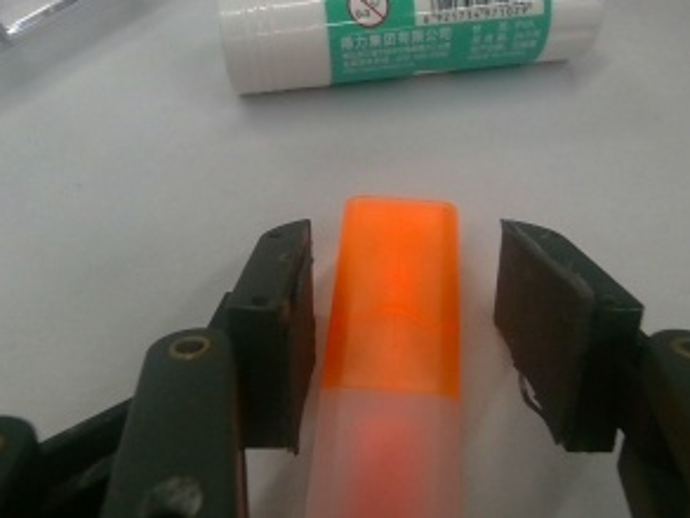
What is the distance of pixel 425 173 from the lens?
12.6 centimetres

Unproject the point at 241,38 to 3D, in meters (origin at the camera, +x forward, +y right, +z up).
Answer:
(0.121, -0.025, 0.052)

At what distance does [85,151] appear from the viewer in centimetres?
13.1

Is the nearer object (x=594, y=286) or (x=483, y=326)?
(x=594, y=286)

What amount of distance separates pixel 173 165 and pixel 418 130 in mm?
63

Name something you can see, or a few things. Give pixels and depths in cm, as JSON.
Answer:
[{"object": "orange highlighter", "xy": [392, 328], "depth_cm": 9.1}]

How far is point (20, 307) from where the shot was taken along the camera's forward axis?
110 millimetres

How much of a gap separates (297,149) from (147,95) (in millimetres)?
47

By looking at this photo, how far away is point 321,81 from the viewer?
0.431ft

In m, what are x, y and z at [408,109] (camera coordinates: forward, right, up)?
(0.137, 0.017, 0.040)

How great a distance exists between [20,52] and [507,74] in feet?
0.467

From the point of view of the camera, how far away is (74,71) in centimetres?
14.6

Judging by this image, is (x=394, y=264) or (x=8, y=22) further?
(x=8, y=22)

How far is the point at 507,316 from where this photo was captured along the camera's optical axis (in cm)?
9.7

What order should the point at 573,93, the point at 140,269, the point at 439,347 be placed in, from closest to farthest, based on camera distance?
the point at 439,347 → the point at 140,269 → the point at 573,93

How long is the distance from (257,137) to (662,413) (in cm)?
10.7

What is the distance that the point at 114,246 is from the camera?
0.386 ft

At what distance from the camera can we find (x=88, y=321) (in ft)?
0.356
